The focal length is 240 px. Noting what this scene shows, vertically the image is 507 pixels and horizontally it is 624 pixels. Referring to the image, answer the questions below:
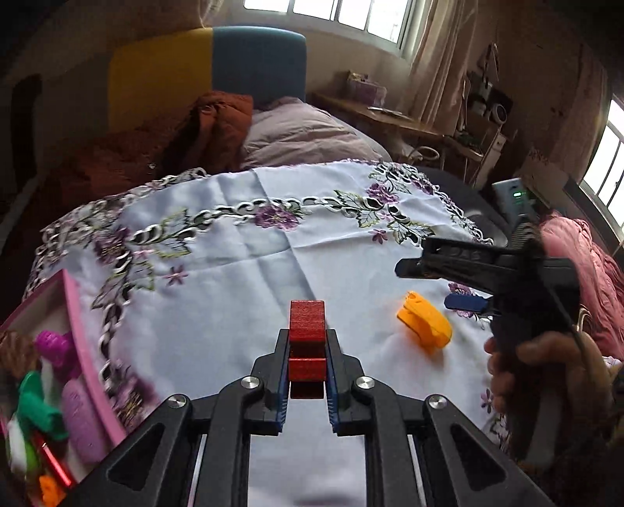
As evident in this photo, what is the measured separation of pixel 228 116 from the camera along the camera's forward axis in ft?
1.610

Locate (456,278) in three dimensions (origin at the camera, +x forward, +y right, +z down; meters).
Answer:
(0.145, 0.105, 0.004)

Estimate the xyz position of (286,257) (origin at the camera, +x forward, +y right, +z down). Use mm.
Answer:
(271, -23, -17)

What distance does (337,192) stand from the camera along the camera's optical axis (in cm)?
37.9

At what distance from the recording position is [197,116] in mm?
467

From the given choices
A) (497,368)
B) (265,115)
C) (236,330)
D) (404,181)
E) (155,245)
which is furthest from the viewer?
(265,115)

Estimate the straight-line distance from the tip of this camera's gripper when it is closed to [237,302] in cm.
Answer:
11.4

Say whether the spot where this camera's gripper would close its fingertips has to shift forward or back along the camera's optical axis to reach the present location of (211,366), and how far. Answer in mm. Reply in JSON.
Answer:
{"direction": "forward", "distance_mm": 48}

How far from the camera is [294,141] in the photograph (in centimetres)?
51.9

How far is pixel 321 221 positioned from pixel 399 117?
3.226ft

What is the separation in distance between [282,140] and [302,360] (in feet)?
1.819

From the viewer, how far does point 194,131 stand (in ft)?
1.527

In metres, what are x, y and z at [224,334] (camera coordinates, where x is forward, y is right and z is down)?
(0.199, -0.073, 0.055)

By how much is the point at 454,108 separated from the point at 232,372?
6.030ft

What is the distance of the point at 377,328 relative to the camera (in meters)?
0.231

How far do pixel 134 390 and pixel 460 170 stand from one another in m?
2.196

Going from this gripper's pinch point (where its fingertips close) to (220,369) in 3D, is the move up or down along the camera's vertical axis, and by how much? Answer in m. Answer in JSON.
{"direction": "down", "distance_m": 0.046}

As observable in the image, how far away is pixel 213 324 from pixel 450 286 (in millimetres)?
296

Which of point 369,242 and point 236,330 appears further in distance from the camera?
point 369,242

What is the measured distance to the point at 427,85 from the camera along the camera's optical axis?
3.333ft

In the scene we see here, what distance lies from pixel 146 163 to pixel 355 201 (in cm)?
47.5

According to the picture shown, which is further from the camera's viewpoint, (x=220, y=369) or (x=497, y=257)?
(x=220, y=369)

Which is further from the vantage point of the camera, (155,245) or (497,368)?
(155,245)

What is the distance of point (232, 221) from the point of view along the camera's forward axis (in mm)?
293

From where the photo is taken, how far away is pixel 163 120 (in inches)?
19.69

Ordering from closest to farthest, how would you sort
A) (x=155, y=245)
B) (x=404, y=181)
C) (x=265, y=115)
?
(x=155, y=245) → (x=404, y=181) → (x=265, y=115)

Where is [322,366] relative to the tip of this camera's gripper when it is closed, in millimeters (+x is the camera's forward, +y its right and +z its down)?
(-34, 7, 5)
